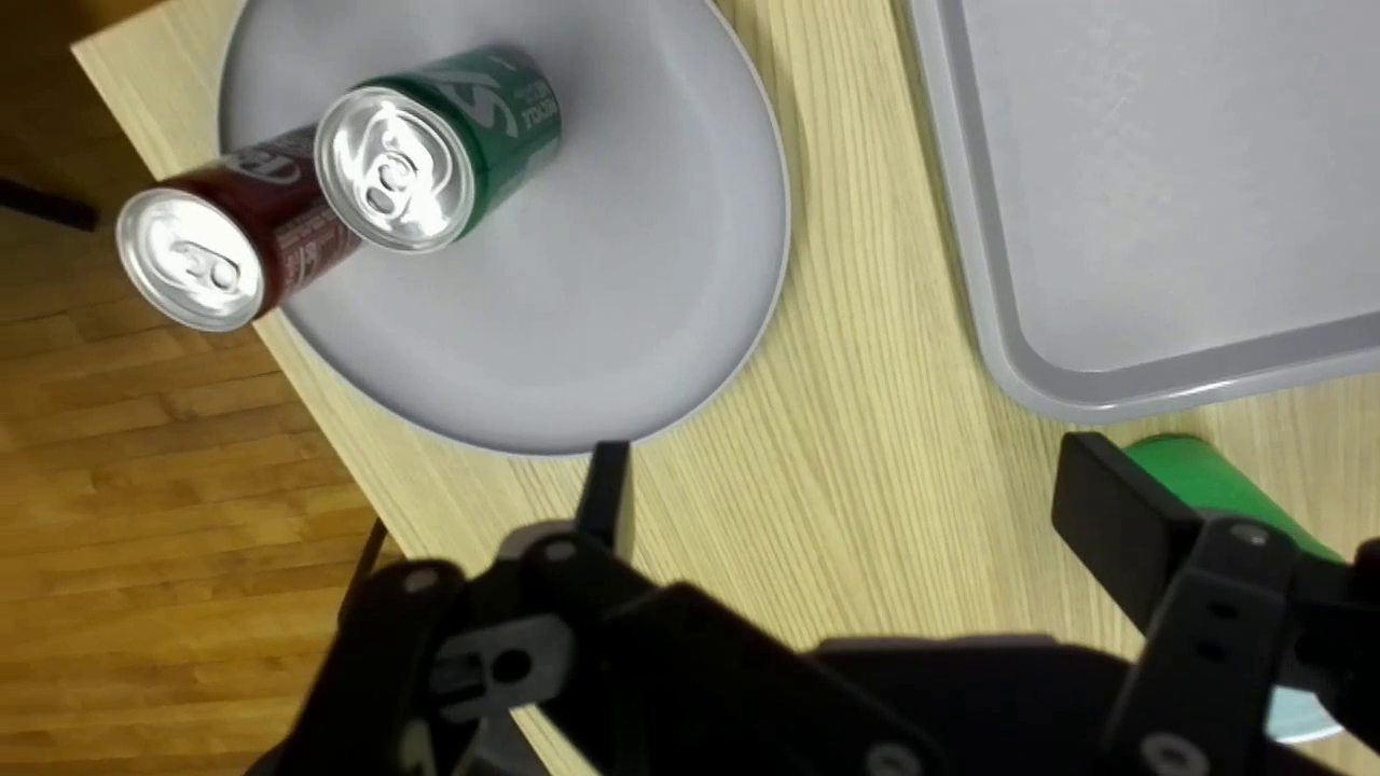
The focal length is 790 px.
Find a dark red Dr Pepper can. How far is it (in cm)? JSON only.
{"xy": [232, 233], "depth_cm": 27.6}
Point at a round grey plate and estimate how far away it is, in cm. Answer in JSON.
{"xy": [548, 337], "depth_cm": 40.1}
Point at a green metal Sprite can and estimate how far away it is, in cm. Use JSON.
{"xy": [438, 136], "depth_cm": 25.0}
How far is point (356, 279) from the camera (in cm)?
39.8
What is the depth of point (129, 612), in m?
1.68
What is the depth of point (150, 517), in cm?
153.2
